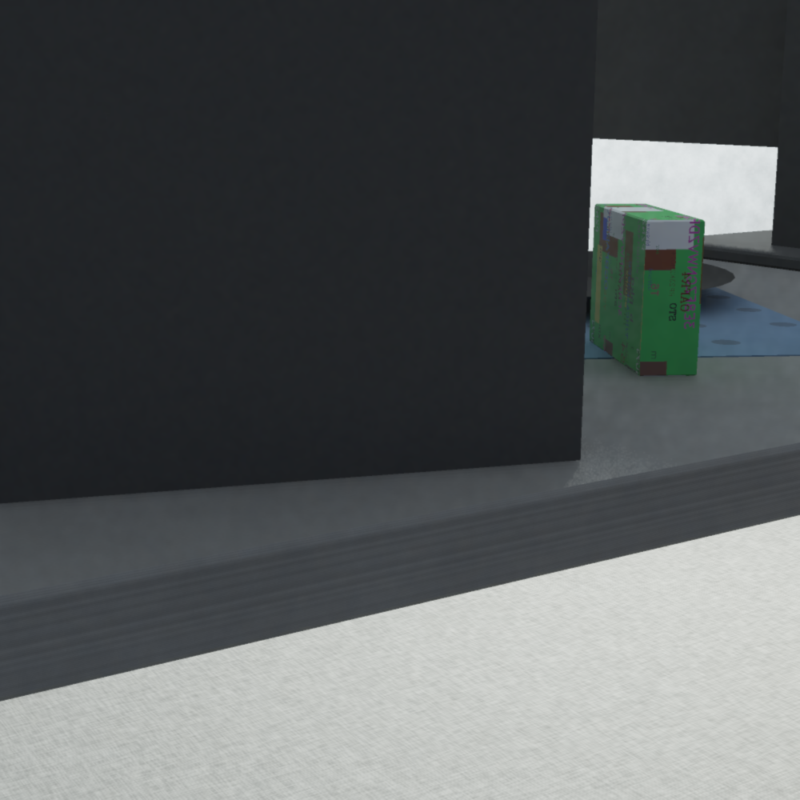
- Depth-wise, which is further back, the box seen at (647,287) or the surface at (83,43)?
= box seen at (647,287)
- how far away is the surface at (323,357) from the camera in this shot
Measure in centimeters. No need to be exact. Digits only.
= 46
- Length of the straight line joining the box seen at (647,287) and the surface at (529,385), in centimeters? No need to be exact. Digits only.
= 17
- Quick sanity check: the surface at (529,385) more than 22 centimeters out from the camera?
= yes
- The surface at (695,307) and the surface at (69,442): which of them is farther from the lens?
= surface at (695,307)
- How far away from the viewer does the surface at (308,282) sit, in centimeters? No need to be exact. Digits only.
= 45
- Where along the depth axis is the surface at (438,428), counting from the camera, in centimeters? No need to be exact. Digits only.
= 48
